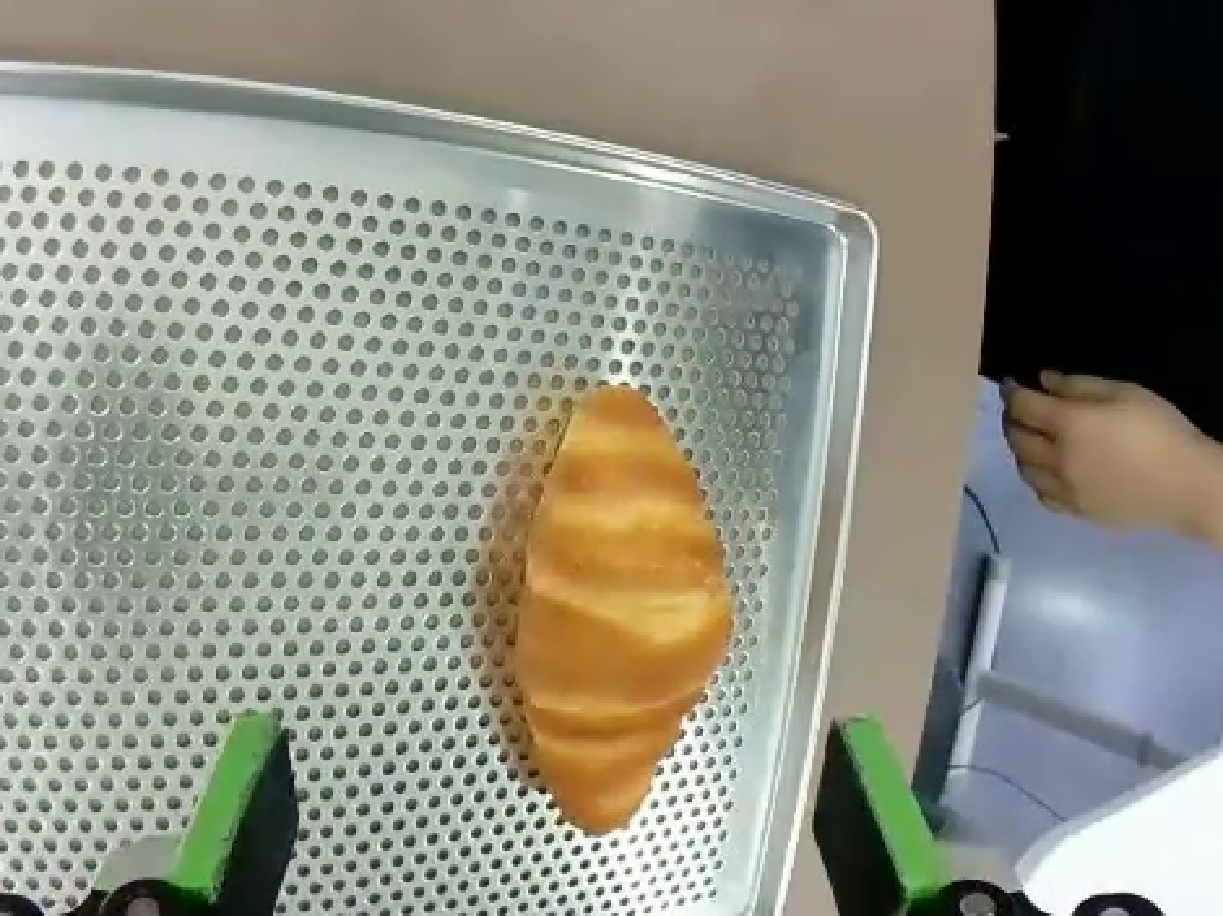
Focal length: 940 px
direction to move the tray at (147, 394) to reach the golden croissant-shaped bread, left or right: right
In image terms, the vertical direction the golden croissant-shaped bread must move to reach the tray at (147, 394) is up.
